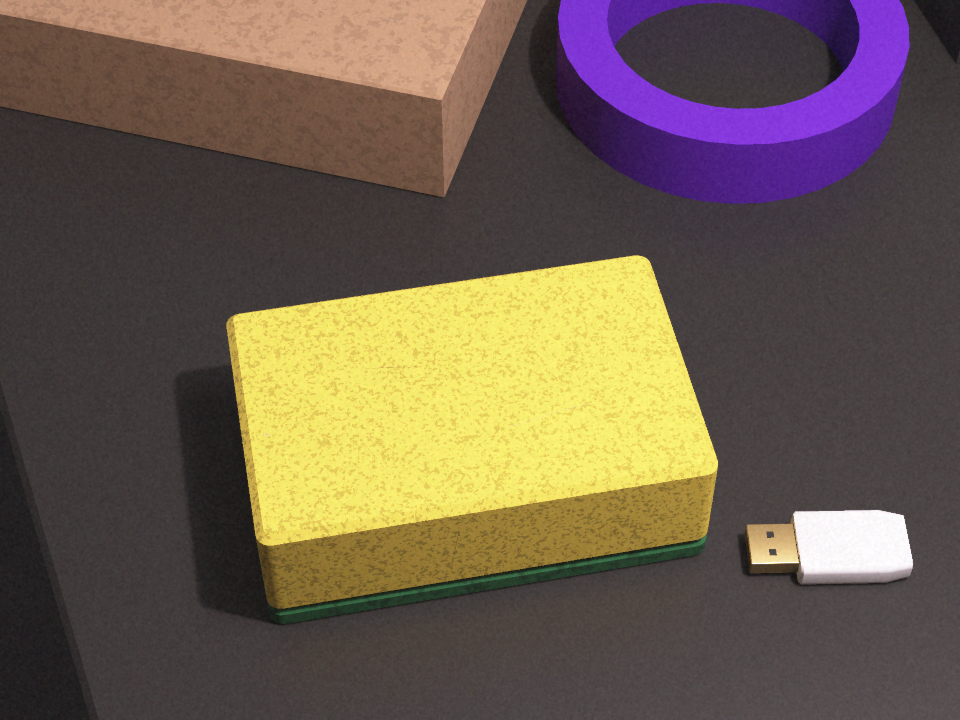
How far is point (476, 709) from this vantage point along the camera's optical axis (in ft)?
1.443

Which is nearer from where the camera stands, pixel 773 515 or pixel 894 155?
pixel 773 515

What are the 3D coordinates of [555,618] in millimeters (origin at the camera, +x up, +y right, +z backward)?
(-64, 19, -455)

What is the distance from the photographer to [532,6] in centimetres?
60.2

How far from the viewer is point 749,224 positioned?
0.540m

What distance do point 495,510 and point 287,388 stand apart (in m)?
0.062

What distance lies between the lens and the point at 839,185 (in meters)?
0.550

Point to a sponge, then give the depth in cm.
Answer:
(468, 437), 44.4 cm

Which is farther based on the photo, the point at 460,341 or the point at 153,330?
the point at 153,330

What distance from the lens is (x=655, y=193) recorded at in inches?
21.57

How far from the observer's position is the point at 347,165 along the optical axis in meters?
0.548

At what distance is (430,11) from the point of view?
1.769ft

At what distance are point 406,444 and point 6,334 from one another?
13.7 cm

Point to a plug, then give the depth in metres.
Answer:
[832,547], 0.459 metres

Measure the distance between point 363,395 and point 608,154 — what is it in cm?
13.9

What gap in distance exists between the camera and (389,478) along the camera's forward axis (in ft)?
1.432

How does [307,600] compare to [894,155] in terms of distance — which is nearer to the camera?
[307,600]

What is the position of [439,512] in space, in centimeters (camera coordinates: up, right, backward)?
(-3.6, -0.9, -43.2)

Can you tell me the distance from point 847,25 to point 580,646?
22.9 centimetres
